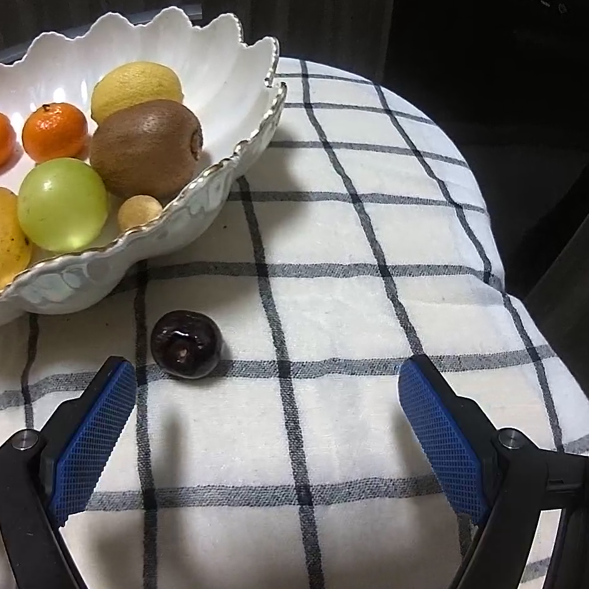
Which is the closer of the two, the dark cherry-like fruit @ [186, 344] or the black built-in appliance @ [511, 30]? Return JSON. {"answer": "dark cherry-like fruit"}
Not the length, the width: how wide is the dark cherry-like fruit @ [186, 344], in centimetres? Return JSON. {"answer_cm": 2.8}
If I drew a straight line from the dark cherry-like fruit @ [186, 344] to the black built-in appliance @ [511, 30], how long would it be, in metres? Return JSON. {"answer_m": 0.531}
